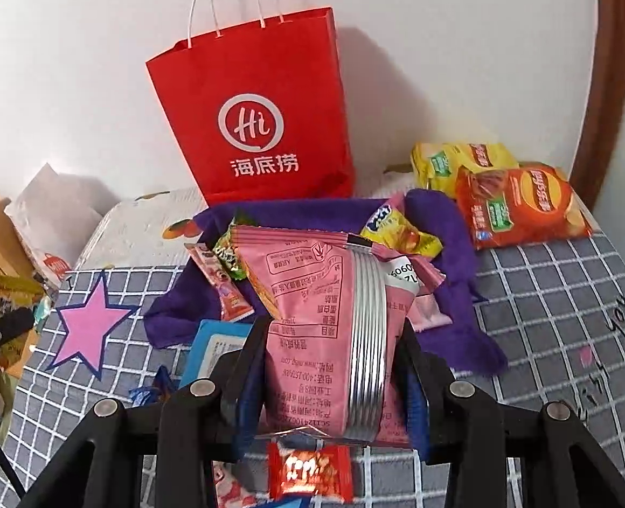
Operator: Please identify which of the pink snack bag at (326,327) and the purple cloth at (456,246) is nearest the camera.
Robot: Going with the pink snack bag.
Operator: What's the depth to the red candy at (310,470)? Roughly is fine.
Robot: Maybe 23 centimeters.
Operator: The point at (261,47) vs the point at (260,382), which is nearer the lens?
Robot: It looks like the point at (260,382) is nearer.
